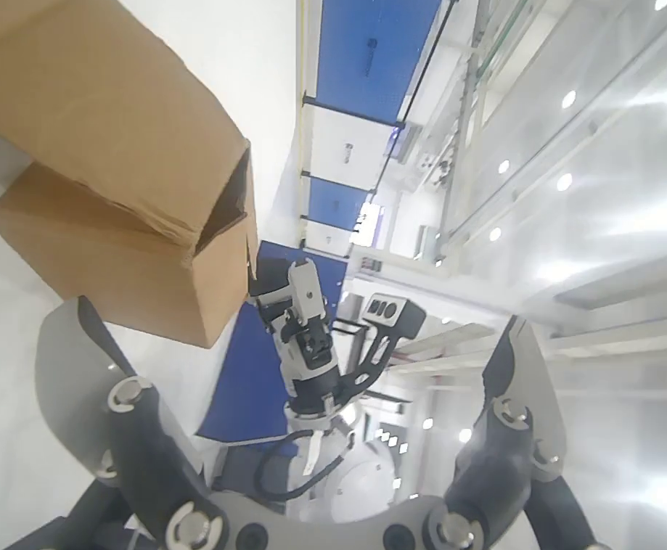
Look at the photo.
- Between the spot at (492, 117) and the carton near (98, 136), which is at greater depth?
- The spot at (492, 117).
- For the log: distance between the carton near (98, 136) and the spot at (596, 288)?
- About 18.8 ft.
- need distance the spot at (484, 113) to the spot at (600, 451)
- About 19.0 ft.
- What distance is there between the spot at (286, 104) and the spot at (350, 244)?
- About 18.2 ft.
